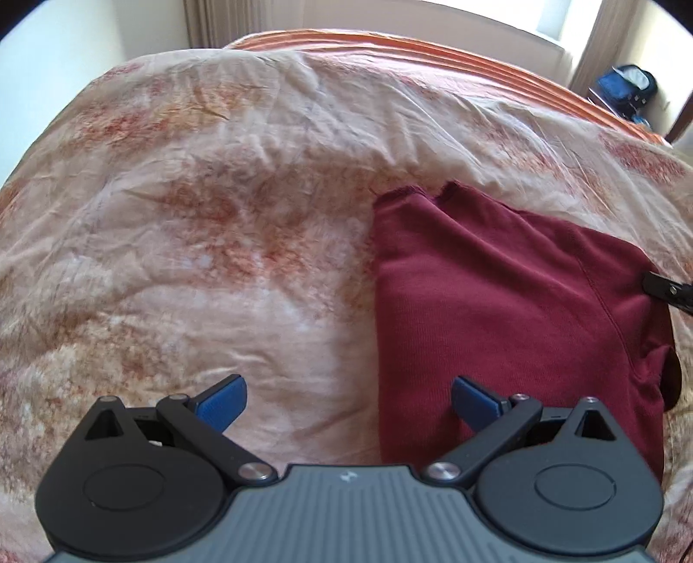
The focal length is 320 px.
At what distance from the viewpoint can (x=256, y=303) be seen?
22.5cm

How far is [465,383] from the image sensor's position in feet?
0.422

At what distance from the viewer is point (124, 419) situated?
0.071m

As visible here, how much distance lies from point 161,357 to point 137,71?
47.0 centimetres

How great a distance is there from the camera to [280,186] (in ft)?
0.870

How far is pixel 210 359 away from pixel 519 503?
0.654ft

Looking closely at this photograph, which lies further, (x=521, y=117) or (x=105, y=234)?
(x=521, y=117)

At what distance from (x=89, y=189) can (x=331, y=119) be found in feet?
0.919

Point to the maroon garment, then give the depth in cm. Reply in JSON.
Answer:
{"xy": [498, 303], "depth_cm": 19.2}

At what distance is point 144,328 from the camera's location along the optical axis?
20.0cm

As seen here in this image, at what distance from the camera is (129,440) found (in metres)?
0.062

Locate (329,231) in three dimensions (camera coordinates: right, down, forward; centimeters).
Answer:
(-1.7, -5.7, 26.4)

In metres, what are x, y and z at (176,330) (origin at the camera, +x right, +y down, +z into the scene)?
(-0.124, 0.021, 0.206)

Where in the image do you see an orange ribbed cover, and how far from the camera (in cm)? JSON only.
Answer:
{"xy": [433, 56], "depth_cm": 82.0}

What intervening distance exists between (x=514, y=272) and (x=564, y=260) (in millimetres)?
64

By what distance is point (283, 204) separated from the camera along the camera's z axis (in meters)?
0.262

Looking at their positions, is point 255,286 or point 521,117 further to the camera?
point 521,117

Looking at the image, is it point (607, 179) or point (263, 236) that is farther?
point (607, 179)

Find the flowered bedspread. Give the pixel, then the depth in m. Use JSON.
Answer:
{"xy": [217, 217], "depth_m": 0.250}

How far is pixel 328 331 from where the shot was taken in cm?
22.5
